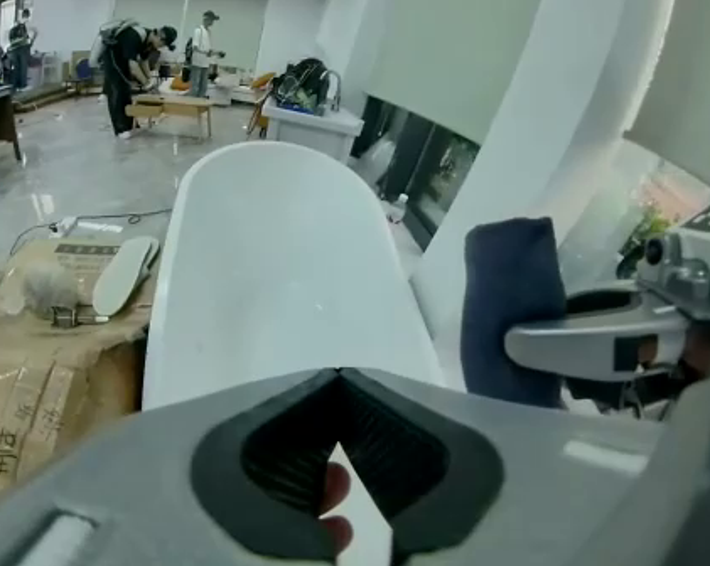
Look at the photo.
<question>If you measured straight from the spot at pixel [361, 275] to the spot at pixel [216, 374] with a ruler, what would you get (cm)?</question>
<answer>58.8</answer>
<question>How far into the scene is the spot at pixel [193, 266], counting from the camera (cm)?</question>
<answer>63.7</answer>
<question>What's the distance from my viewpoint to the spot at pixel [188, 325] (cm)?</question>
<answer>55.5</answer>
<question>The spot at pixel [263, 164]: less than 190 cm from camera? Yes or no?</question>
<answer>Yes.</answer>
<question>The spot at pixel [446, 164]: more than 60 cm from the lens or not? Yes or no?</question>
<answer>Yes.</answer>
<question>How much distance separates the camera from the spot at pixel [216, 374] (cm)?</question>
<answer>74.2</answer>
